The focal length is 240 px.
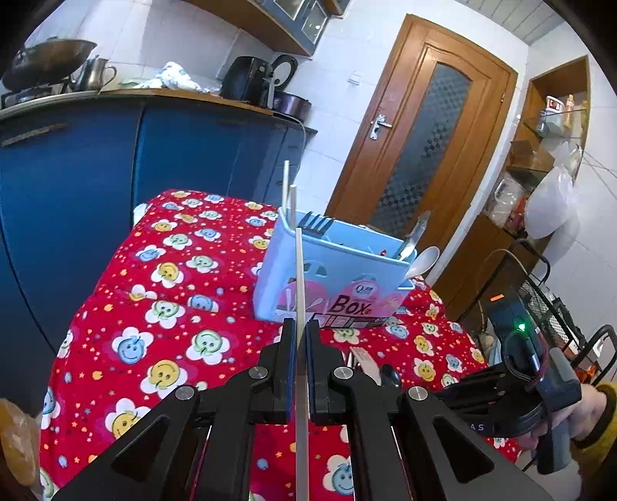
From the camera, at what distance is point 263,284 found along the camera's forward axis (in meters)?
0.252

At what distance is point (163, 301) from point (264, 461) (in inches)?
7.11

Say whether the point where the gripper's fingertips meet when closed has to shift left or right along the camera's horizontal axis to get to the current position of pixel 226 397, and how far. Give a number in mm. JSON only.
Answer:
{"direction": "left", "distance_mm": 24}

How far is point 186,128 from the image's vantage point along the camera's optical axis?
53.7cm

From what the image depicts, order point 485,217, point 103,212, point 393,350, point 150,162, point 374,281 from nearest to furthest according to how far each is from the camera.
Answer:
1. point 374,281
2. point 393,350
3. point 103,212
4. point 150,162
5. point 485,217

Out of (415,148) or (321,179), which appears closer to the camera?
(415,148)

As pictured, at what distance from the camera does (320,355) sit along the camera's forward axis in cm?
9.4

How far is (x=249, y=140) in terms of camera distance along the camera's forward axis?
868mm

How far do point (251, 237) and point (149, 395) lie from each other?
11.49 inches

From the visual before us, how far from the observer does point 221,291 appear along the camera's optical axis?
0.281 meters

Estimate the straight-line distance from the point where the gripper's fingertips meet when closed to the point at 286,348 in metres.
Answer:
0.036

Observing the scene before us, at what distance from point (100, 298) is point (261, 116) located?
92.0cm

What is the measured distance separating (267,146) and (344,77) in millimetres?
802

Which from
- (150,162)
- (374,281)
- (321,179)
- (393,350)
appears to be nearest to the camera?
(374,281)

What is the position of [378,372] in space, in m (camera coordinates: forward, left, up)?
(0.224, -0.079, -0.114)

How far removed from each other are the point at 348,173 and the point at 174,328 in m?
1.466

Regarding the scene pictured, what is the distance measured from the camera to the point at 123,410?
115 millimetres

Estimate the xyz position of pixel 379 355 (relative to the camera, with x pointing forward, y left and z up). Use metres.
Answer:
(0.256, -0.089, -0.107)

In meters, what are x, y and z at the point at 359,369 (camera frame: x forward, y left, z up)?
(0.221, -0.058, -0.107)

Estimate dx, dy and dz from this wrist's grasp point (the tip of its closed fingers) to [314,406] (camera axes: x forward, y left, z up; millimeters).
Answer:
(-61, -4, -13)

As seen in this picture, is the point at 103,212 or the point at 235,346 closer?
the point at 235,346

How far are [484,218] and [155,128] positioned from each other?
1566 mm

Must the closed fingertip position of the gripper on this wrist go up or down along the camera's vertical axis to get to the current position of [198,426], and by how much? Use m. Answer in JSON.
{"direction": "down", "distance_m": 0.017}

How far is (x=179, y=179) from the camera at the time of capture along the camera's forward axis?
63.3cm

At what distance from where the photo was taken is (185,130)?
0.539 meters

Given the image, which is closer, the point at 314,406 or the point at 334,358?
the point at 314,406

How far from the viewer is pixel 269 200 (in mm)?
1399
